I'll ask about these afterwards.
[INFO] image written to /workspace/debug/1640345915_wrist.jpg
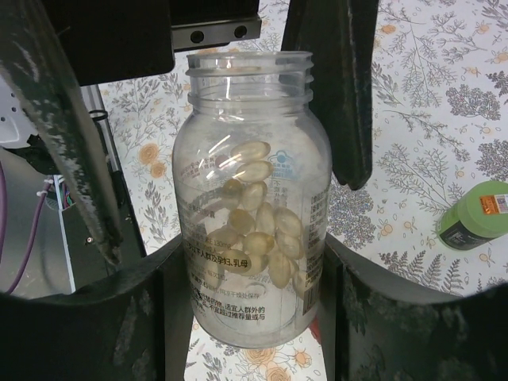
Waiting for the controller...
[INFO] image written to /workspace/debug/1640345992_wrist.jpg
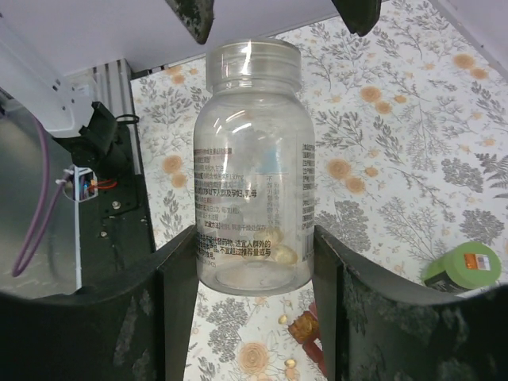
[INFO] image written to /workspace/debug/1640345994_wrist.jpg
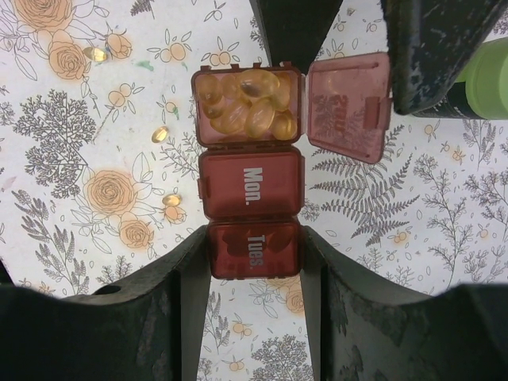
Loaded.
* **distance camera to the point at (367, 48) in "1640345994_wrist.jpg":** 26.2 cm
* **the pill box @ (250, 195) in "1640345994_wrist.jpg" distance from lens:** 11.8 cm
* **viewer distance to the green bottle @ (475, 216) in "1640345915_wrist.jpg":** 28.3 cm
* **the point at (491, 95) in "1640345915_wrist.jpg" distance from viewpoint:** 42.4 cm
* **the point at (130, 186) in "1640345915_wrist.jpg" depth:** 52.6 cm
